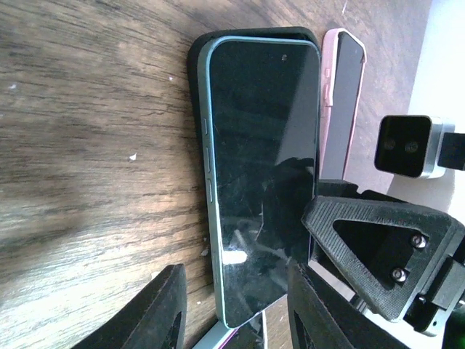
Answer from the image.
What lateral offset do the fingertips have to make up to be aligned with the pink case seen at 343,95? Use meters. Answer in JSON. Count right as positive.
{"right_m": 0.092}
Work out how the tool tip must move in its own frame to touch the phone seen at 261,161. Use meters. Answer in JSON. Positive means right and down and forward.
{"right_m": 0.013, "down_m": -0.019, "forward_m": 0.061}
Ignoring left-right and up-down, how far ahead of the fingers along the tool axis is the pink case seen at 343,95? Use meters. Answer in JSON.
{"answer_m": 0.180}
